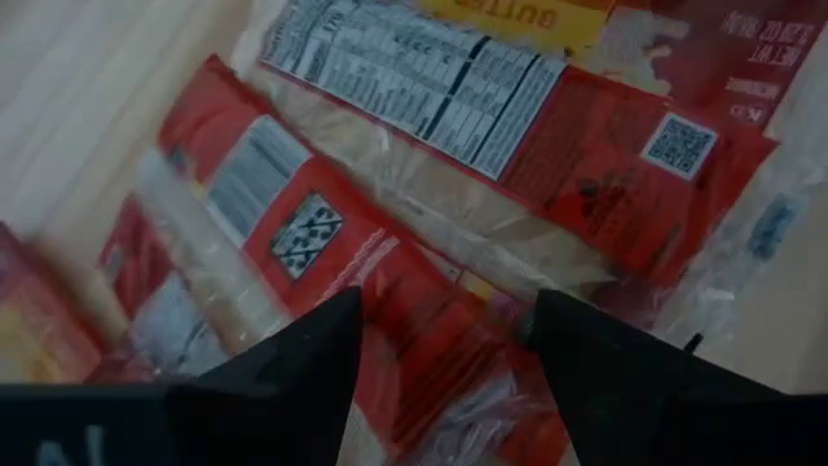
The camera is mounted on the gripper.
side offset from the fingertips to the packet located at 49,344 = Left: 16.3 cm.
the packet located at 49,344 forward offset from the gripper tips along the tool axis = 4.9 cm.
